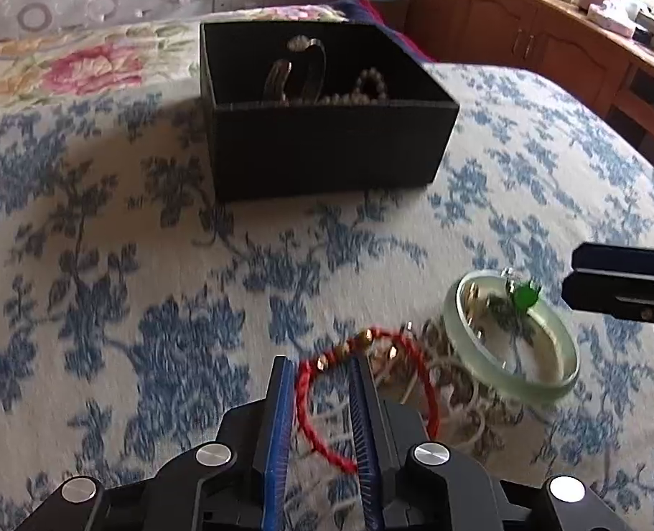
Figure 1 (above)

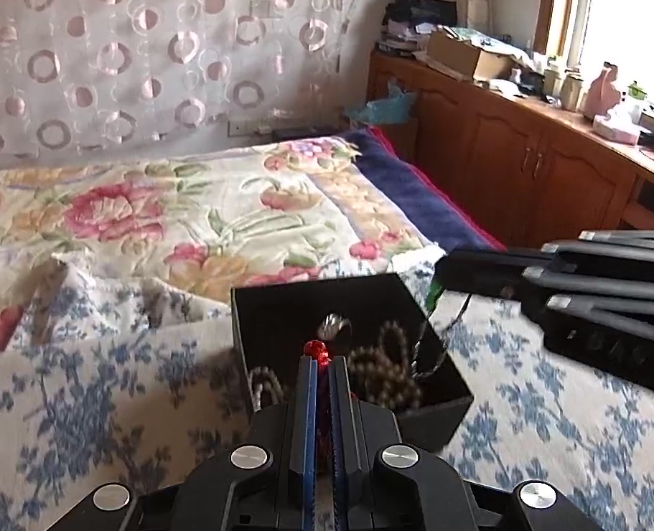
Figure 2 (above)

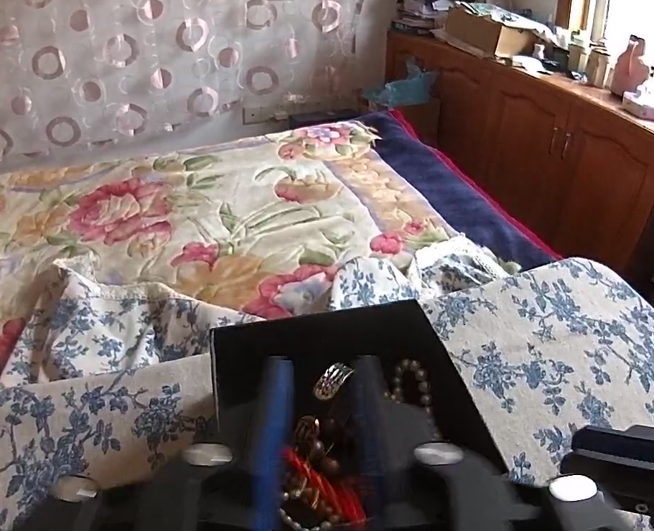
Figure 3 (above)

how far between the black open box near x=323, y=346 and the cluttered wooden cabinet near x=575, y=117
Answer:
134.0 cm
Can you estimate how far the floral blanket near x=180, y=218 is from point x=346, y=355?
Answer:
78.8 cm
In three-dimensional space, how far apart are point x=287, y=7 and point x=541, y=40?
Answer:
109.3 cm
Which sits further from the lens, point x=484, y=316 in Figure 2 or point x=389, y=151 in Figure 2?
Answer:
point x=389, y=151 in Figure 2
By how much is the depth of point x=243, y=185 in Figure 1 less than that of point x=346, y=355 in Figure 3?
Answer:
5.2 cm
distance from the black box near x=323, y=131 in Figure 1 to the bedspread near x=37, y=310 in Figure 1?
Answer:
15.6 cm
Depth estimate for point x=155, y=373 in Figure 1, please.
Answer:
15.6 cm
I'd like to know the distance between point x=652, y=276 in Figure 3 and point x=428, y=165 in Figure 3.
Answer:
90.8 cm
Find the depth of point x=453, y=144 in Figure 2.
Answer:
175.3 cm
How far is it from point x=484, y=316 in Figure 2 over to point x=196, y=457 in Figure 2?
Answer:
27.4 cm
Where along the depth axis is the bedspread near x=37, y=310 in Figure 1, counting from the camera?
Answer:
16.3 cm
